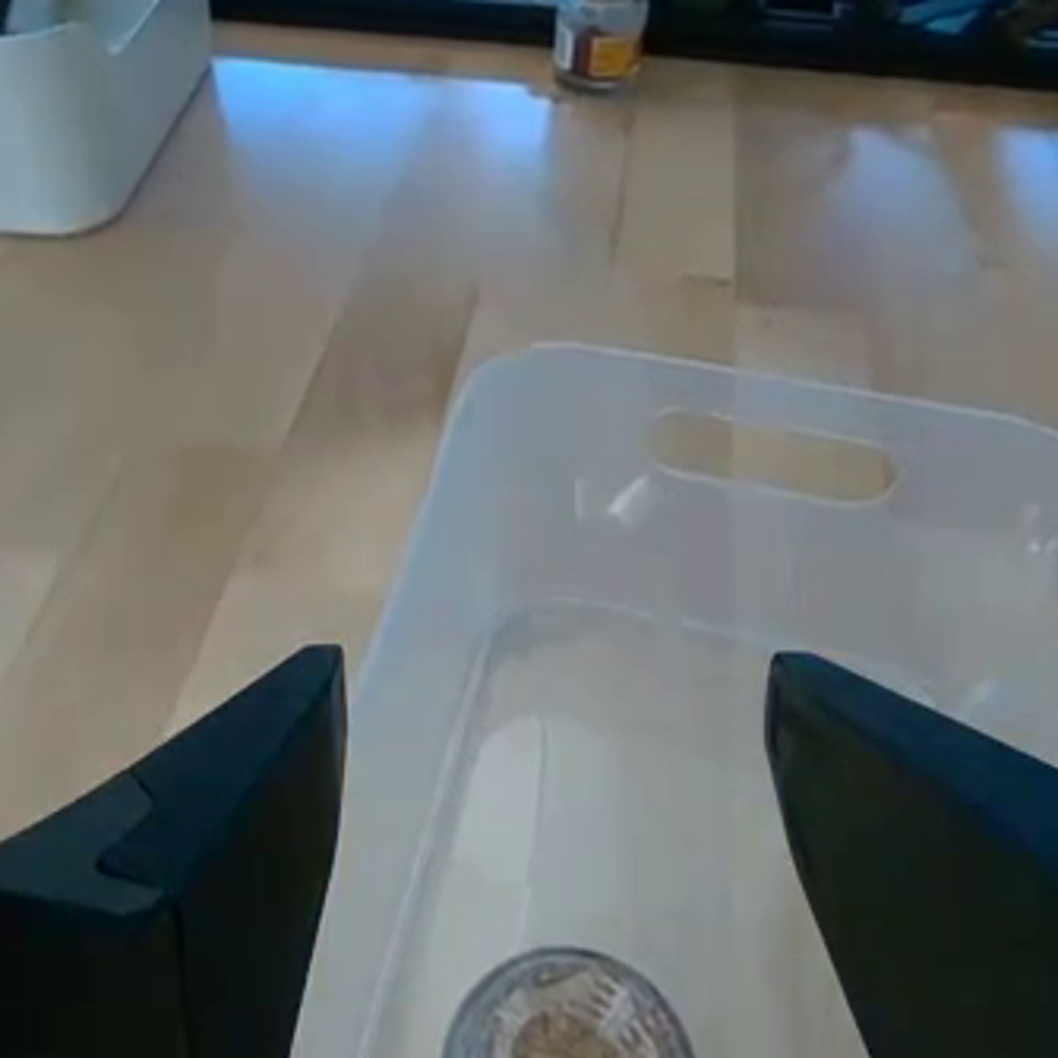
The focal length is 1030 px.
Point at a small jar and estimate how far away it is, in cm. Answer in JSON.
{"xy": [601, 7], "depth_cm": 46.0}
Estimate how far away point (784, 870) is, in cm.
23.4
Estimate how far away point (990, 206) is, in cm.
42.0
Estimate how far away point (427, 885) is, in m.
0.23
